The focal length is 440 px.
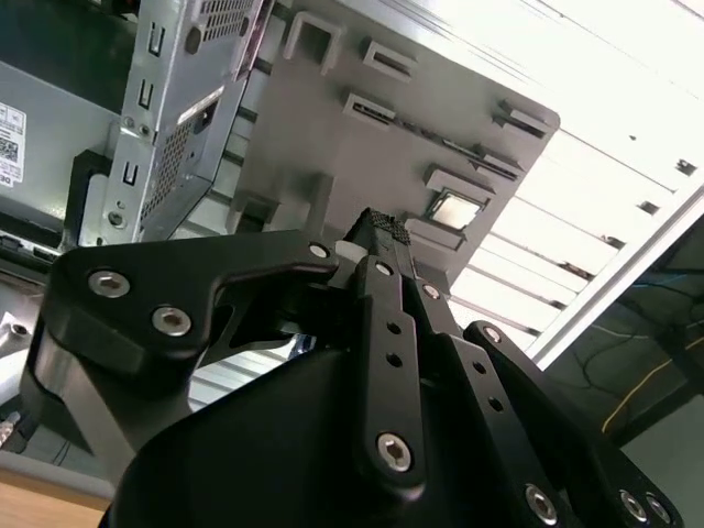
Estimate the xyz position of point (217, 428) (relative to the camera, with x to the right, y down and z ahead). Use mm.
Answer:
(-20, 25, 65)

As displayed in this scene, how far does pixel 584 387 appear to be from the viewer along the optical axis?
163.7cm

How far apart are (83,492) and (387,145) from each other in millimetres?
999

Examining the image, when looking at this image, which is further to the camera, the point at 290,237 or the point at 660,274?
the point at 660,274

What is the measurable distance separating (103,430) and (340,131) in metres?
0.306

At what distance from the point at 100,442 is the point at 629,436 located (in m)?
2.153

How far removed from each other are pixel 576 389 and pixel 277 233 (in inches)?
72.22

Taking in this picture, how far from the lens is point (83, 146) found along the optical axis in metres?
0.202

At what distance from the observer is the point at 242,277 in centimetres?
9.4

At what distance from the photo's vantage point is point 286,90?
330 millimetres

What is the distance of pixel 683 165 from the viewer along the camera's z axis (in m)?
0.359

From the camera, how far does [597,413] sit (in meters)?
1.712

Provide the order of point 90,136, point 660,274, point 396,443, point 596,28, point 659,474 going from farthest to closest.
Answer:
point 659,474
point 660,274
point 596,28
point 90,136
point 396,443

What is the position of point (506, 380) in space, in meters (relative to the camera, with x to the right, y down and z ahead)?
(0.040, 0.031, 0.111)

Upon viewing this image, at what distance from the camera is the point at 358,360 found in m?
0.084

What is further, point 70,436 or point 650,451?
point 650,451

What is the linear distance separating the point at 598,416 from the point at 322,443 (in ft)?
6.622

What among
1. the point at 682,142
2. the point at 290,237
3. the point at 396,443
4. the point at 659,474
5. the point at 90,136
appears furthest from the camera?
the point at 659,474

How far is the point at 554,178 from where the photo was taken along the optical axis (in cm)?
36.5

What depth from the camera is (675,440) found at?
5.248 ft

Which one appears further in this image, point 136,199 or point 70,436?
point 136,199

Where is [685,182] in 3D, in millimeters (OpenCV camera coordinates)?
(282, -66, 362)

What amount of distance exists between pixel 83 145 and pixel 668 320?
1.719m
